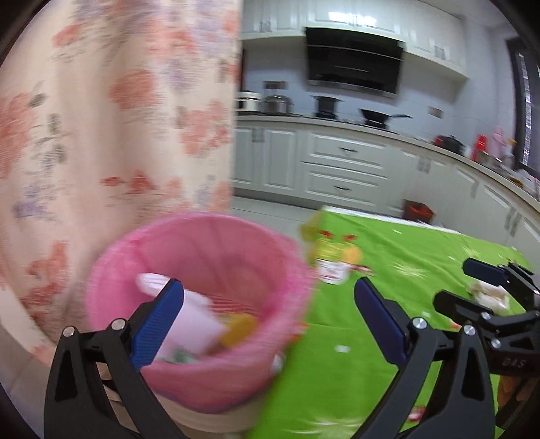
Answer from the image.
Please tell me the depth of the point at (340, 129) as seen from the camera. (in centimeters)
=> 143
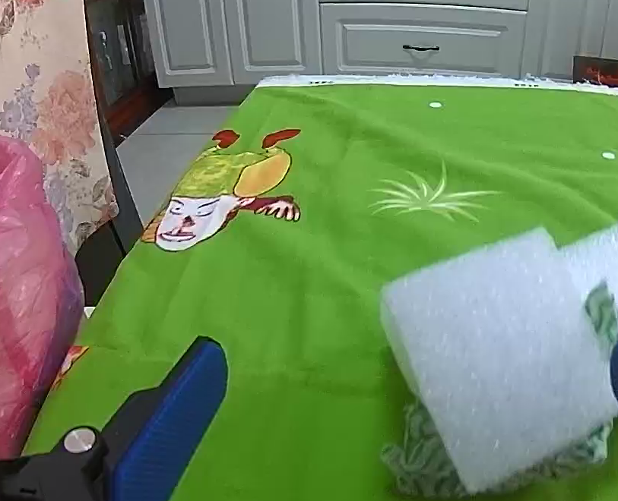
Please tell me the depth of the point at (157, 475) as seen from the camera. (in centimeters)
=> 8
